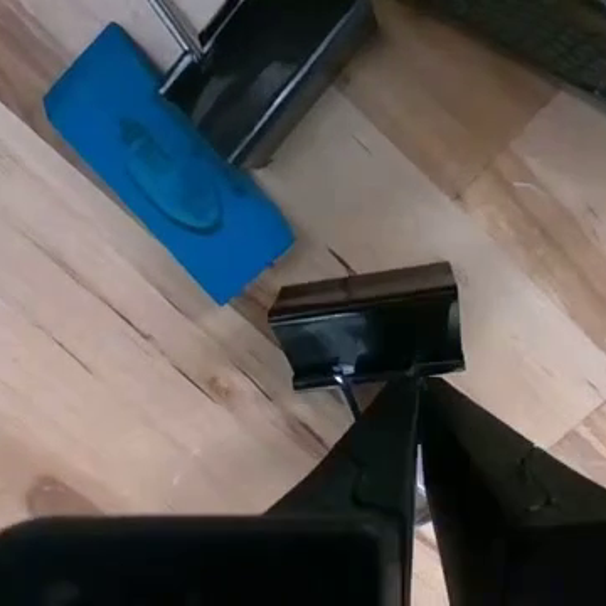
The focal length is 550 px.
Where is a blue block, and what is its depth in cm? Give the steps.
Location: (199, 202)
Endpoints: (74, 62), (259, 270)
Apparent size = √((259 − 74)² + (270 − 62)²) = 278 px
Actual size ≈ 4.7 cm
Depth = focal length × actual size ÷ apparent size = 550 × 4.7 ÷ 278 = 9.3 cm
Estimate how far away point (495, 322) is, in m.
0.104
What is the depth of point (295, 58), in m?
0.084
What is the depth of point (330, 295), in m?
0.101
